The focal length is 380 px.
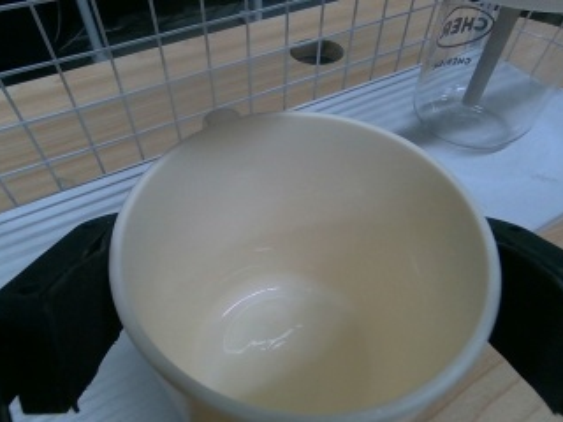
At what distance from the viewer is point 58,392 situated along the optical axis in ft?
0.211

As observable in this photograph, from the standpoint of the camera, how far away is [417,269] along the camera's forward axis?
0.098 meters

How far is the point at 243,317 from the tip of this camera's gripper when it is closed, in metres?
0.035

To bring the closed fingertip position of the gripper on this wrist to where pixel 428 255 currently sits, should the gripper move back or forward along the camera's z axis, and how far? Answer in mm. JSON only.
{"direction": "back", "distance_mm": 18}

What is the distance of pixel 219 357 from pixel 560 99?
0.973ft

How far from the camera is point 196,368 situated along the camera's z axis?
0.360 feet

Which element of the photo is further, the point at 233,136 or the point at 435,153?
the point at 435,153

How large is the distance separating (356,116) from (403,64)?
111 mm

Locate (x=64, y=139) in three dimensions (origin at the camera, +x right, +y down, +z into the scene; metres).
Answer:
(-0.156, -0.051, 0.264)

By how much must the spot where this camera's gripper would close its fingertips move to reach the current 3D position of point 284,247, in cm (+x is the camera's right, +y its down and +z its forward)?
(-0.1, 0.5, 1.5)

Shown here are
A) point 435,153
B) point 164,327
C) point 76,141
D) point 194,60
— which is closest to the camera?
point 164,327

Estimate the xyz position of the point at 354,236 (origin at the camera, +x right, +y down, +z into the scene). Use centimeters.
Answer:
(2.2, 0.8, 11.7)

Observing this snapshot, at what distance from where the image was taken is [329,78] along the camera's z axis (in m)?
0.317

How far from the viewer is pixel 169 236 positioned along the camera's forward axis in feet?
0.310

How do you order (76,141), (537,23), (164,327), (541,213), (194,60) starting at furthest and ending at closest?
(194,60)
(76,141)
(541,213)
(537,23)
(164,327)

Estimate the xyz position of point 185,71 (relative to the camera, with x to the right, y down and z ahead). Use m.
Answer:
(-0.083, -0.120, 0.323)

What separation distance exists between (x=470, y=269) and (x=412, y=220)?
2.1 cm

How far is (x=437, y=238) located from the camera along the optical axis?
0.093 metres

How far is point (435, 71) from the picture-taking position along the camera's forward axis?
219 mm

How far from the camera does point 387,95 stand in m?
0.277

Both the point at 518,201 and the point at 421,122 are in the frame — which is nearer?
the point at 518,201

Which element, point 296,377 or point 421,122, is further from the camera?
point 421,122

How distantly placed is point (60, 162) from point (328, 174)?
0.706ft

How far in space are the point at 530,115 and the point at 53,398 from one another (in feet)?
0.819

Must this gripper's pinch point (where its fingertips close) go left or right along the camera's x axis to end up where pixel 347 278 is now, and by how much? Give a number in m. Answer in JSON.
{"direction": "right", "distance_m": 0.020}

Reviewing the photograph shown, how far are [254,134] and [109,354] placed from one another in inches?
4.56

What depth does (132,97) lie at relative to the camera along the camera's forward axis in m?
0.297
